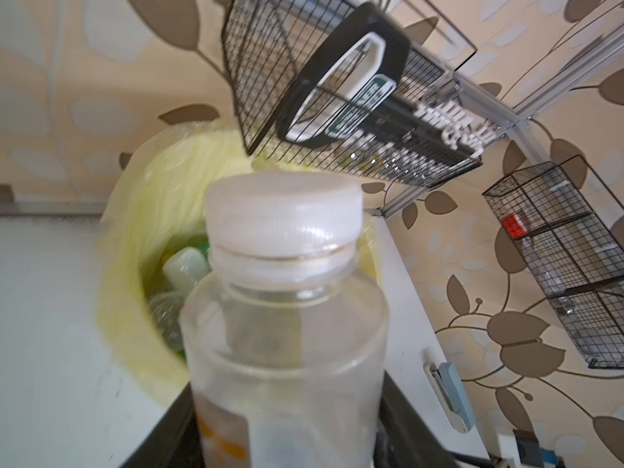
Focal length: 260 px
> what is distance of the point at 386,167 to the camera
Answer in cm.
Around 36.6 cm
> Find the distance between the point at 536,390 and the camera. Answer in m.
Around 0.692 m
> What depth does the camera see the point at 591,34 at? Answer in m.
Around 0.538 m
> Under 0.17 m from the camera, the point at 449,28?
No
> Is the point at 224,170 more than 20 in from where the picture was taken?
No
